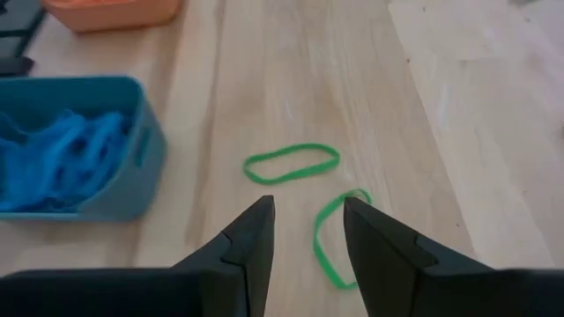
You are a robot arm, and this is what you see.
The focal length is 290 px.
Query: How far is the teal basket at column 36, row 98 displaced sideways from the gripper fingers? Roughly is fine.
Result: Best guess: 21 centimetres to the left.
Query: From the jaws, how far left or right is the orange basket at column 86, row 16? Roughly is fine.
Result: Looks like 23 centimetres to the left.
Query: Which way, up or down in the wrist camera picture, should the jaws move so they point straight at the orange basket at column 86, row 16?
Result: That's a move up.
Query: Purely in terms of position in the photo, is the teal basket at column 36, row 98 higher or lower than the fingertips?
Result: The teal basket at column 36, row 98 is higher in the photo.
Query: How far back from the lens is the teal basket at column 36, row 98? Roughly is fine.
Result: It's roughly 22 centimetres from the lens.
